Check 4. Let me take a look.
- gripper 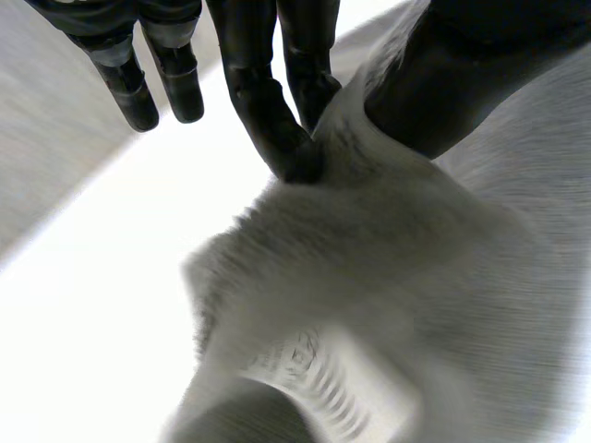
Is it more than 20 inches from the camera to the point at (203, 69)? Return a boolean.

true

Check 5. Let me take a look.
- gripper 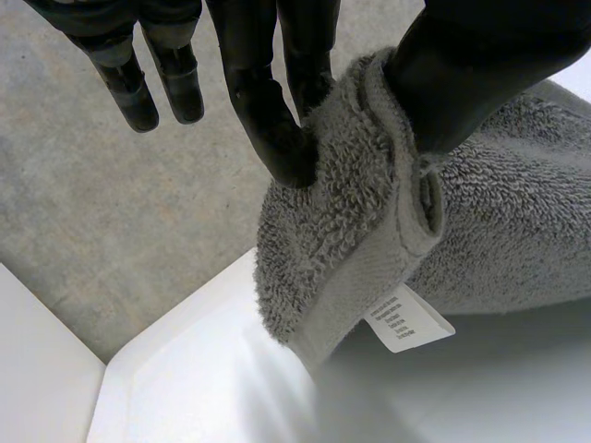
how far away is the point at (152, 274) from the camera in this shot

27.1 inches

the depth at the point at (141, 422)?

16.8 inches

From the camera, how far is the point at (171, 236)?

27.2 inches

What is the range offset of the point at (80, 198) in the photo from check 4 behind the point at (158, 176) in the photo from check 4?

3.8 inches

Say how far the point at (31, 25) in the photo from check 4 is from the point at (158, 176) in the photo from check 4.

12.3 inches

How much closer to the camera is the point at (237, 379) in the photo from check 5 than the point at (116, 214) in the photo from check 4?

2.9 inches

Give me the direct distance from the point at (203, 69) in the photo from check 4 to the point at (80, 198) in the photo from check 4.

13.7 inches

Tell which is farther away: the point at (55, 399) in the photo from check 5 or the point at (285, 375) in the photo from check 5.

the point at (55, 399) in the photo from check 5

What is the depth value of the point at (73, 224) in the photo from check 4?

19.9 inches

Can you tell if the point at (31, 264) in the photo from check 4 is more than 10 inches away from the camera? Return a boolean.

true

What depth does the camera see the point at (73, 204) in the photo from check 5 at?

24.7 inches

